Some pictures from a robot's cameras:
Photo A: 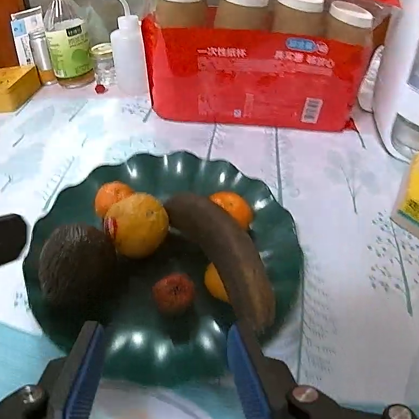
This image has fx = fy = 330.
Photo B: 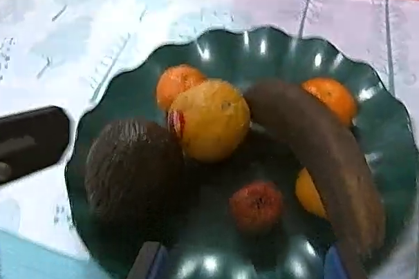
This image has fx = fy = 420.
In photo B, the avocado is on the left.
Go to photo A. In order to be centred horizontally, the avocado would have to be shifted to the right.
